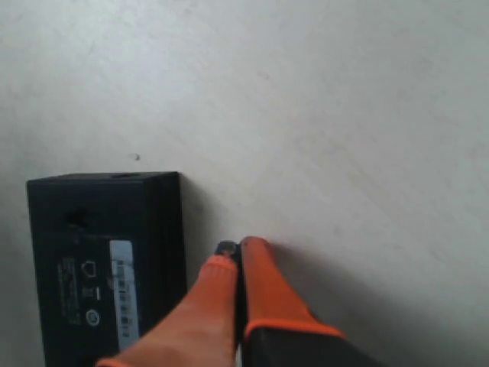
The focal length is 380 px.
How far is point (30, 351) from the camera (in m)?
0.183
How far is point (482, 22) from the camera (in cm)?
10.2
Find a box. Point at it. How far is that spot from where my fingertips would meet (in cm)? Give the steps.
Where the fingertips would meet: pixel (241, 266), depth ~ 12.0 cm
Box: pixel (107, 259), depth ~ 12.5 cm
Forward = object depth - fingertip depth = 12.5 - 12.0 = 0.5 cm
Right of the fingertips ~ -4.4 cm
Down from the fingertips ~ -0.1 cm
Total distance = sqrt(forward**2 + right**2 + down**2) = sqrt(0.5**2 + (-4.4)**2 + (-0.1)**2) = 4.4 cm
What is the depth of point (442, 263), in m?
0.111
